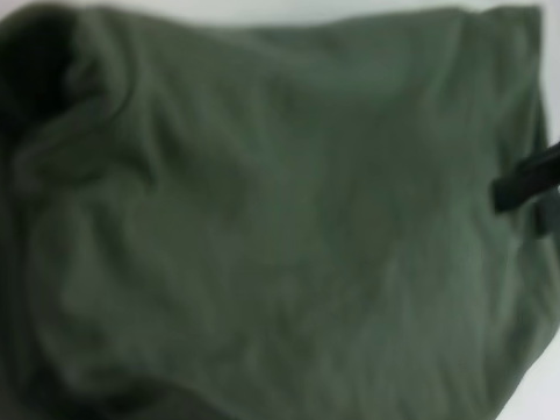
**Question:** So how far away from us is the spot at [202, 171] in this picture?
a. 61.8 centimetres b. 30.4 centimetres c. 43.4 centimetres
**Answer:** b

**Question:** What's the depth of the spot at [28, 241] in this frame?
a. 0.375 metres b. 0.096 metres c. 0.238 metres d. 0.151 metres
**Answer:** c

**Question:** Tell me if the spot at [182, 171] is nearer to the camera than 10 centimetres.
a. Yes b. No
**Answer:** b

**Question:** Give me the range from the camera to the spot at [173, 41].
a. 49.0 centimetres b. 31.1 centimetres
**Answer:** b

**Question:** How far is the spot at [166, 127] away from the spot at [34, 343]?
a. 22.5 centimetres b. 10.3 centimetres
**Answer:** b

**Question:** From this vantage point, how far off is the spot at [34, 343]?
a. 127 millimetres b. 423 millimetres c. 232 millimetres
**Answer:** c

